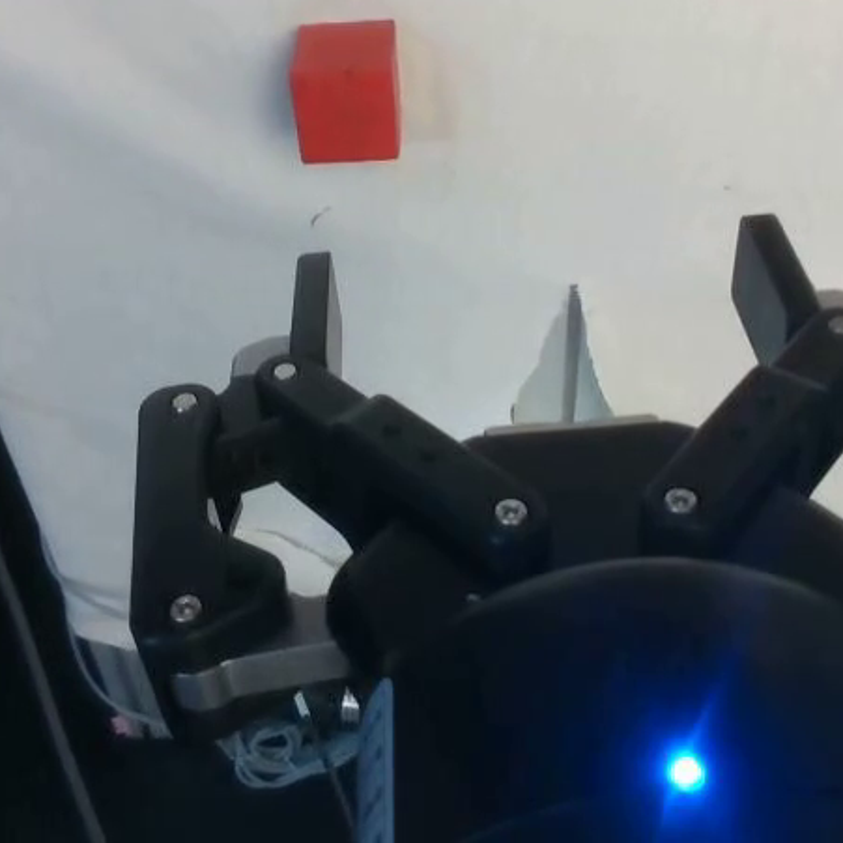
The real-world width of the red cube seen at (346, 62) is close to 5 cm.
